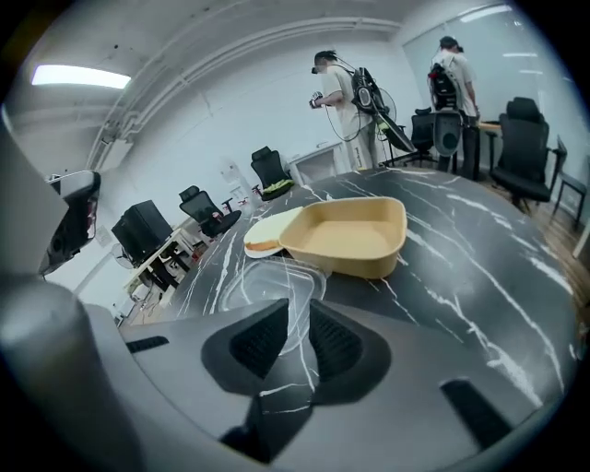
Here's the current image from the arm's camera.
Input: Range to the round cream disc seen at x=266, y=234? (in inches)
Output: 10 in
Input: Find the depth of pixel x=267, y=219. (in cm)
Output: 33 cm
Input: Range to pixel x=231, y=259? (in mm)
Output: 313 mm
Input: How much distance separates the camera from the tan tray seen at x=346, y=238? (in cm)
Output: 21 cm
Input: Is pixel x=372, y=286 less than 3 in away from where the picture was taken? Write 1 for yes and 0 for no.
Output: 0
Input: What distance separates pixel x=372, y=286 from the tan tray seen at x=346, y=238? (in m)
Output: 0.09 m
